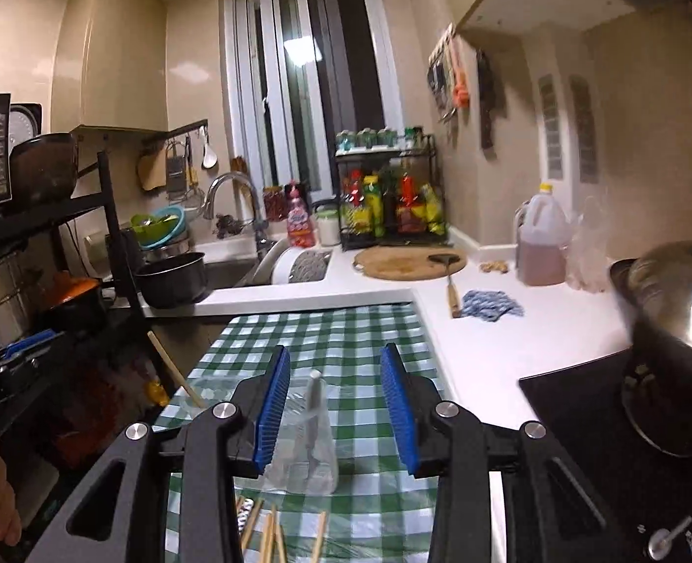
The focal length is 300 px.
<question>camera to the surface at x=462, y=195 distance pls
I need it in meters. Answer in a sentence.</question>
<answer>The surface at x=462, y=195 has a depth from the camera of 0.898 m.</answer>
<question>When you look at this photo, can you tell me which of the two, the surface at x=199, y=72 or the surface at x=524, y=328, is positioned farther away from the camera that took it? Answer in a sentence.</question>
<answer>Given the surface at x=199, y=72 and the surface at x=524, y=328, the farther one from the lens is the surface at x=199, y=72.</answer>
<question>Say which is more distant from the camera: the surface at x=297, y=223 or the surface at x=305, y=404. Answer in a sentence.</question>
<answer>Measured from the camera, the farther of the surface at x=297, y=223 and the surface at x=305, y=404 is the surface at x=297, y=223.</answer>
<question>Kindly provide the distance between the surface at x=462, y=195 and the surface at x=297, y=223. I need it in meters. Answer in a sentence.</question>
<answer>Between the surface at x=462, y=195 and the surface at x=297, y=223, the distance is 0.649 m.</answer>
<question>From the camera, how far is the surface at x=119, y=90 in meters? Answer in a sentence.</question>
<answer>The surface at x=119, y=90 appears at a camera distance of 0.753 m.</answer>
<question>What's the straight distance from the surface at x=305, y=404 over to the surface at x=119, y=90 in meters? Answer in a sentence.</question>
<answer>Between the surface at x=305, y=404 and the surface at x=119, y=90, the distance is 1.308 m.</answer>
